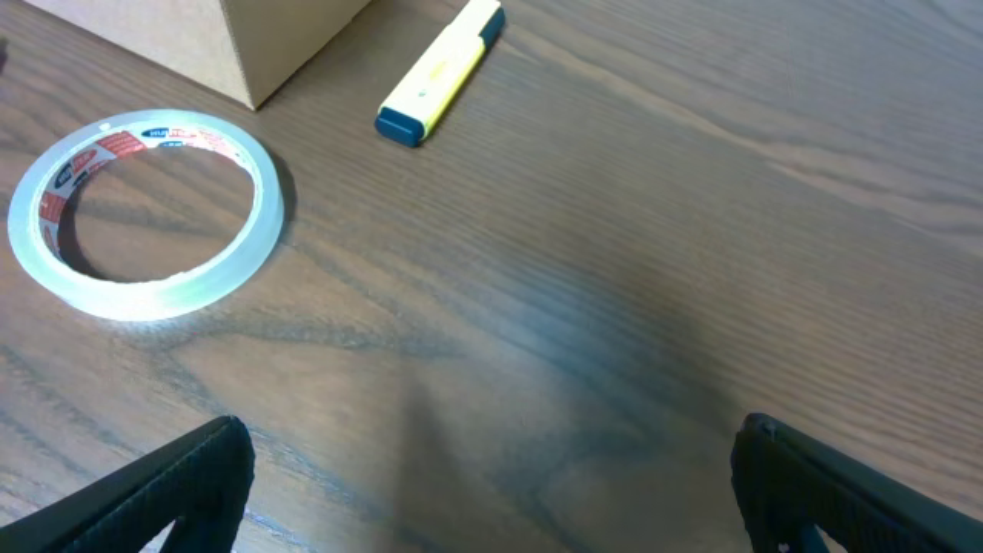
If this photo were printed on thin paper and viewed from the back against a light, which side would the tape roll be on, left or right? right
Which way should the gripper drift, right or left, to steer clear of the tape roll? right
